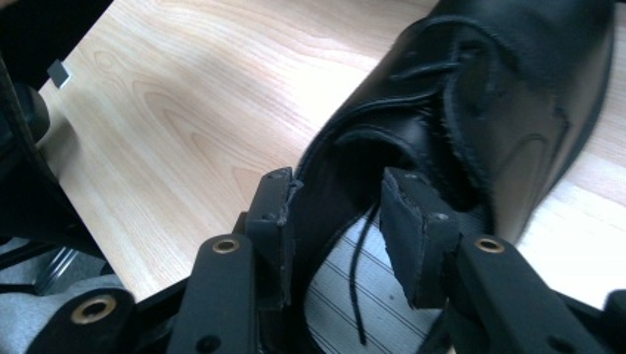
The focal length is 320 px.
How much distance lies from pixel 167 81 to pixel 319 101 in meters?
0.17

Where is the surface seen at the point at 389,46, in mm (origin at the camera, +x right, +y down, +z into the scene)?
(57, -96, 237)

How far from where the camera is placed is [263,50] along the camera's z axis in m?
0.28

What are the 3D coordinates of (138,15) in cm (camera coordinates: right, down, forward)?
(-20.4, -18.9, 37.3)

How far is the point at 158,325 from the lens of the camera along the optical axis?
2.53 inches

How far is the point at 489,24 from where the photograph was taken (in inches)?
4.50

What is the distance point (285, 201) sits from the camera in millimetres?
85

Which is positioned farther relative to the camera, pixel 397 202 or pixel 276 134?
pixel 276 134

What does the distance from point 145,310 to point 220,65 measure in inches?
10.63

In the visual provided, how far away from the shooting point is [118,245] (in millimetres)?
269

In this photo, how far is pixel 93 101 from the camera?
1.145 feet

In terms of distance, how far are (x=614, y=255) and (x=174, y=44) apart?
0.38 m

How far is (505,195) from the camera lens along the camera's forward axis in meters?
0.09

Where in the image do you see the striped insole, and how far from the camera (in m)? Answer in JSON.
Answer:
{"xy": [347, 309], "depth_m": 0.186}

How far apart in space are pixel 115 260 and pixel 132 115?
0.14 meters

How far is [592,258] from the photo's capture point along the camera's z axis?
0.510 ft

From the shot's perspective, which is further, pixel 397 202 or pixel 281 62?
pixel 281 62

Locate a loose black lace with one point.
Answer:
(352, 282)
